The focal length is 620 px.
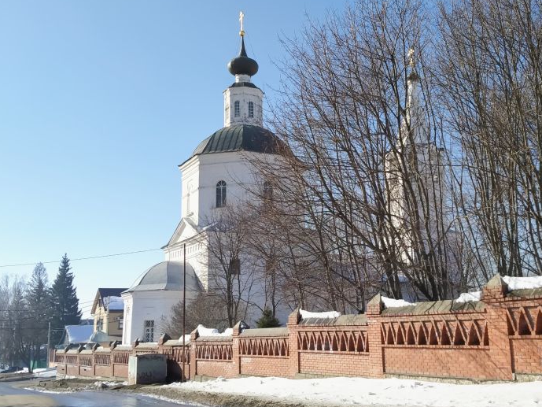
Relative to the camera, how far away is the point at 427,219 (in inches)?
595

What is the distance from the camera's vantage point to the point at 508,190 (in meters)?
13.2

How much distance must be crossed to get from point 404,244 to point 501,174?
128 inches

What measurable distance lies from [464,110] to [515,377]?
21.7 ft

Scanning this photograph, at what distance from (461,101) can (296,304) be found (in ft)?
47.4

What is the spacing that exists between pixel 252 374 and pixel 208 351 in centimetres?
445

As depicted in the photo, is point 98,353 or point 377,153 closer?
point 377,153

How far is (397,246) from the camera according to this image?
15.7 meters

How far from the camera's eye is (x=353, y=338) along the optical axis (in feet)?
48.7

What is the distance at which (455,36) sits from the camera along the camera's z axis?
14.1 m

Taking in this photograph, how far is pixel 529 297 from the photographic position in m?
10.1

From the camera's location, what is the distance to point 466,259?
1571 centimetres

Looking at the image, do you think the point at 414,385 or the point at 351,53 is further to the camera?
the point at 351,53

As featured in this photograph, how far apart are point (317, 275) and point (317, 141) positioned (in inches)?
207

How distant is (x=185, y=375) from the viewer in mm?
26381

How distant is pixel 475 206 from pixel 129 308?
38.6 meters

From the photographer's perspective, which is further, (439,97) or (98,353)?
(98,353)

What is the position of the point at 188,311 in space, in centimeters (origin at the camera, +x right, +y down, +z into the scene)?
(-548, 718, 4185)

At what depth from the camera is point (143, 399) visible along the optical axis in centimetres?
2008

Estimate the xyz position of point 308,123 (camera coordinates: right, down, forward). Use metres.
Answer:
(1.03, -2.15, 16.65)

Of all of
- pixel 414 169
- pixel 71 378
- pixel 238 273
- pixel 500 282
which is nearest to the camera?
pixel 500 282

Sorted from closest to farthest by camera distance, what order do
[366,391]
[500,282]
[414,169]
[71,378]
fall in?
[500,282], [366,391], [414,169], [71,378]

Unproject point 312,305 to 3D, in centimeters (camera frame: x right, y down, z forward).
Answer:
(194, 471, 2852)
